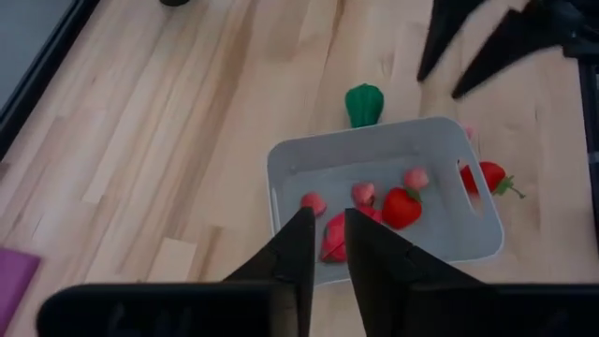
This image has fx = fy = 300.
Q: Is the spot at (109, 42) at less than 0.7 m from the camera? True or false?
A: True.
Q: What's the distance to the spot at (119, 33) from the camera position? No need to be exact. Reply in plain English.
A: The camera sees the spot at (119, 33) at a depth of 0.47 m.
